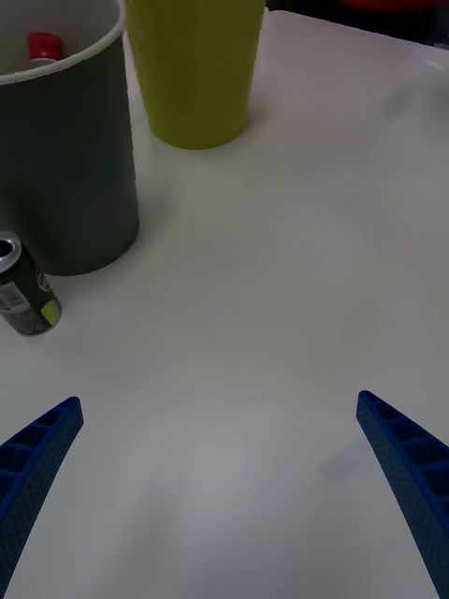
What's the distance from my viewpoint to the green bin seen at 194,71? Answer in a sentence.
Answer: That's 45.7 cm.
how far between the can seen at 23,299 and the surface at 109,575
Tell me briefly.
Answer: Roughly 23.8 cm.
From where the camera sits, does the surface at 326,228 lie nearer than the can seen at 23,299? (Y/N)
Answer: N
